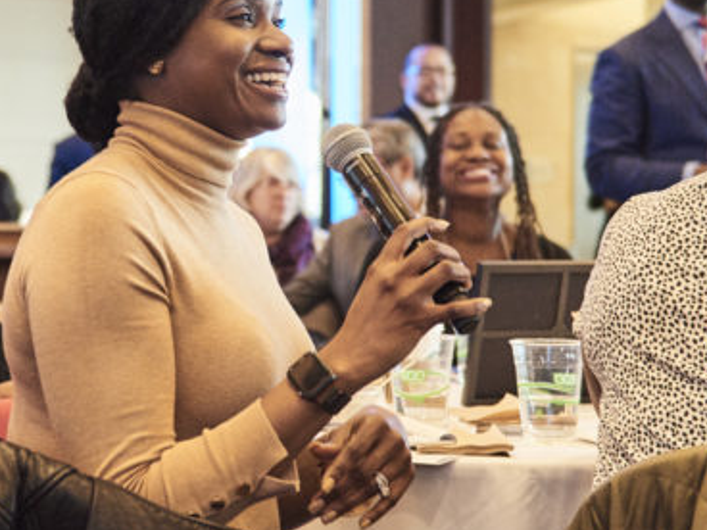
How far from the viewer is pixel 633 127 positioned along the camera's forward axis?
15.8 feet

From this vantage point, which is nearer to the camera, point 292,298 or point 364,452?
point 364,452

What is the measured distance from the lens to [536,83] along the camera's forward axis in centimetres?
1046

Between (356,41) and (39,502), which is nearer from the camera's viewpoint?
(39,502)

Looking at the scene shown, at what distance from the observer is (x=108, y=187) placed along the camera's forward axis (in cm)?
153

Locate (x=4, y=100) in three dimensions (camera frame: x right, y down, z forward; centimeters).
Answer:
(-229, -108, 1106)

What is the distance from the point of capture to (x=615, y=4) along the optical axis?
1047 cm

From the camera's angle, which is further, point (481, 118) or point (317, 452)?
point (481, 118)

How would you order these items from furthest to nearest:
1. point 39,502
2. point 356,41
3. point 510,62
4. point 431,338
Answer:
point 510,62, point 356,41, point 431,338, point 39,502

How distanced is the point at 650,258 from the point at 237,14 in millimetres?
464

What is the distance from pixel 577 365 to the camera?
2.58 m

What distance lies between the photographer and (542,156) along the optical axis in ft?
34.2

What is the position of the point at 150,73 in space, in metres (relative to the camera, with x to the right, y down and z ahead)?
(-0.20, -0.19, 1.66)

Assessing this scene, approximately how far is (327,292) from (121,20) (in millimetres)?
3001

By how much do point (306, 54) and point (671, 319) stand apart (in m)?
5.68

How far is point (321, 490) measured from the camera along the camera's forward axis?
5.73ft

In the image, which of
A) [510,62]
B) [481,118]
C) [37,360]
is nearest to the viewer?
[37,360]

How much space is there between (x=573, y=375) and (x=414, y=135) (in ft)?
11.5

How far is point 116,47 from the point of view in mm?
1658

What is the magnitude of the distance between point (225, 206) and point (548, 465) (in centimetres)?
80

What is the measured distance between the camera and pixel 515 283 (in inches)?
122

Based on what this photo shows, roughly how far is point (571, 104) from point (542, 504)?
27.6 feet

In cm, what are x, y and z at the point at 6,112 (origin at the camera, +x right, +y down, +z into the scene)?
(-228, -101, 1106)
